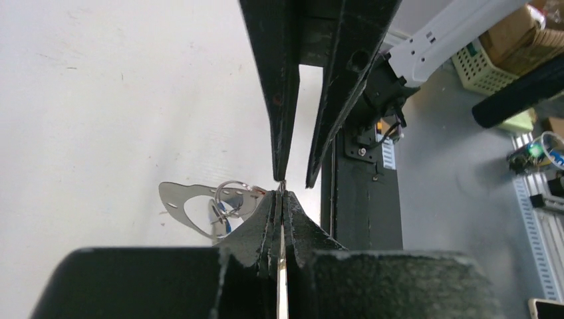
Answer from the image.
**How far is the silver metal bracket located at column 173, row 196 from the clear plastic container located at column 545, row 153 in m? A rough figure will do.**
Looks like 0.76m.

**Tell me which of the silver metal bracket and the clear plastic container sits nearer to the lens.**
It looks like the silver metal bracket is nearer.

